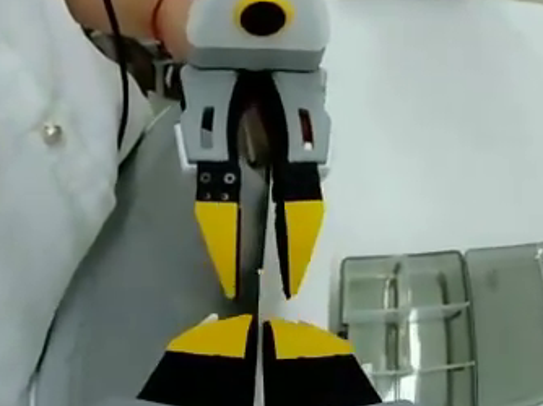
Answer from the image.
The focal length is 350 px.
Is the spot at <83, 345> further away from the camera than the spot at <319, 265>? No.
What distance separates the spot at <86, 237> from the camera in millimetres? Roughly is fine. 211 millimeters.
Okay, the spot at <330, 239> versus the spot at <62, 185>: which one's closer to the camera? The spot at <62, 185>.
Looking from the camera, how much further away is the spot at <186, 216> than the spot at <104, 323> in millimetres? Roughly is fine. 83 millimeters.
